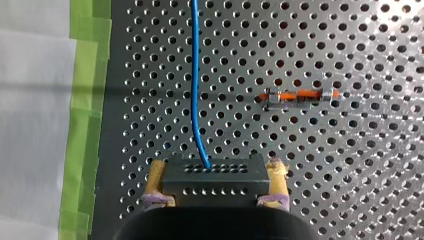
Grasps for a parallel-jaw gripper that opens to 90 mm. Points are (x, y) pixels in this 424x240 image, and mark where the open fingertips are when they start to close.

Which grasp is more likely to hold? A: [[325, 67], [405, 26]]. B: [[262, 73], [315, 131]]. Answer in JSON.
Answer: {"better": "B", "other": "misses"}

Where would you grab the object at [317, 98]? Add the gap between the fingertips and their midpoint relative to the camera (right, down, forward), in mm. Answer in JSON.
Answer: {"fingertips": [[297, 74], [297, 120]], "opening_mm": 29, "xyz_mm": [53, -19, 190]}

